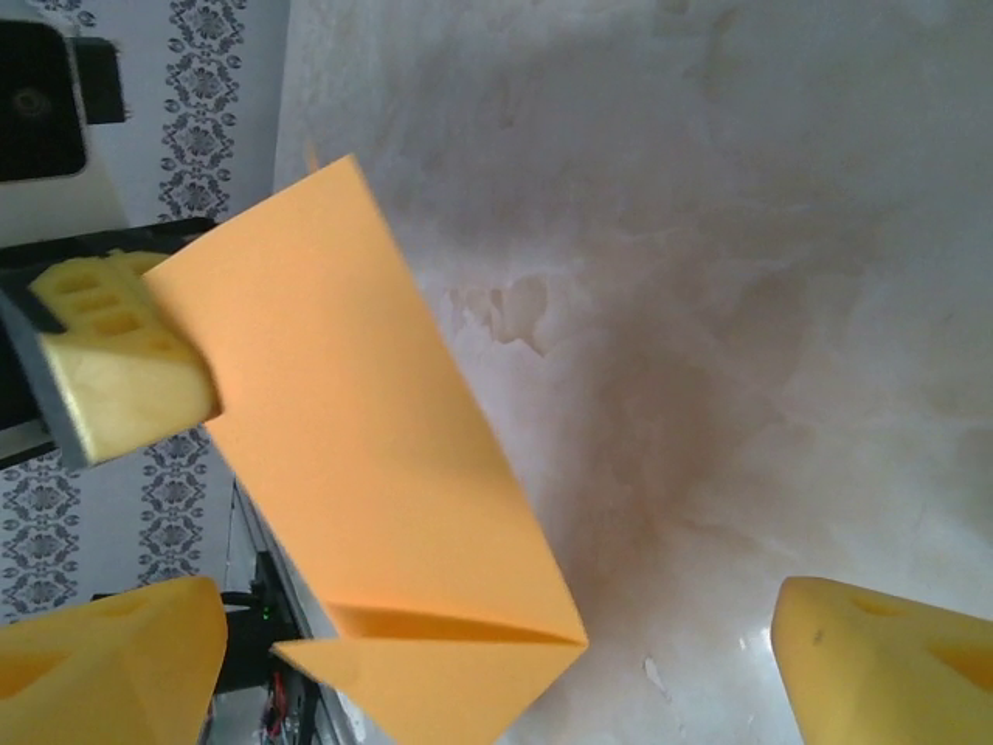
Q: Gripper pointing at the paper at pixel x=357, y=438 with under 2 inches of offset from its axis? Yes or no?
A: yes
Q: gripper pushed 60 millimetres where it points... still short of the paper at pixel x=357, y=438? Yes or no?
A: no
